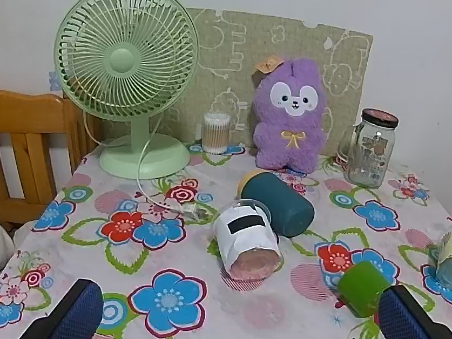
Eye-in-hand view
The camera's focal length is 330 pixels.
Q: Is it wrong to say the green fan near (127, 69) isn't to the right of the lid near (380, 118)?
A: No
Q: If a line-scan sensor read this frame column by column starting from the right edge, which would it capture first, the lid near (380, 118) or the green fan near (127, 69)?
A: The lid
